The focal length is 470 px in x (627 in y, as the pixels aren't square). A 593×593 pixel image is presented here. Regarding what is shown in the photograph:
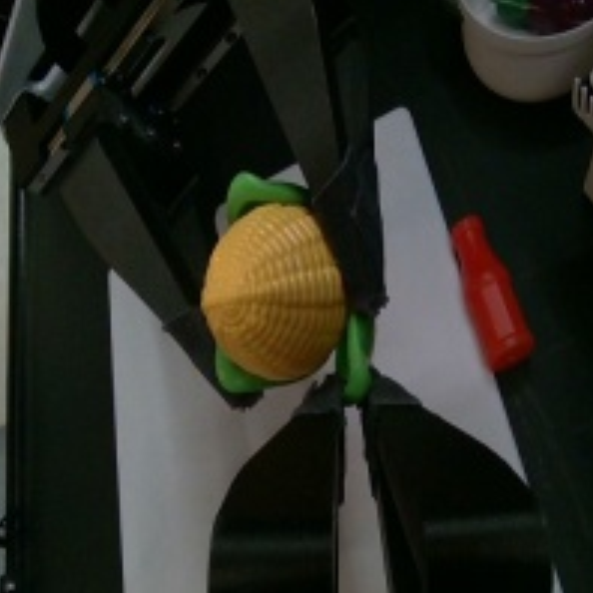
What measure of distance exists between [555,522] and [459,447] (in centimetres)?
18.7

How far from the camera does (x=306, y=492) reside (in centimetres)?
7.9

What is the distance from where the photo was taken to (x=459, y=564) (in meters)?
0.067

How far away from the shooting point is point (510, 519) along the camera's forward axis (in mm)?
69

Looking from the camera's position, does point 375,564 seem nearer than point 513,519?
No

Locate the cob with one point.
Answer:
[274,295]

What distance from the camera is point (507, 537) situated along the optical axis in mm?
68

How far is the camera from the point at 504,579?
6.7cm

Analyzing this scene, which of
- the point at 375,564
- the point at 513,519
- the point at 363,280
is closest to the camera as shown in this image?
the point at 513,519

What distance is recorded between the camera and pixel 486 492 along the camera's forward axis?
74 millimetres

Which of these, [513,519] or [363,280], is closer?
[513,519]

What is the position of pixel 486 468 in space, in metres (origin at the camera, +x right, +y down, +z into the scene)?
(0.034, 0.023, 0.080)

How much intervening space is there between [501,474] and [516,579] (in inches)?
0.53

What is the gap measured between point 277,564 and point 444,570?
0.025 meters

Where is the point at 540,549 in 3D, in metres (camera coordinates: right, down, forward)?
(0.037, 0.029, 0.067)

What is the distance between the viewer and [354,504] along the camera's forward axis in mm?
270

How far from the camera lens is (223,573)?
7.0 cm
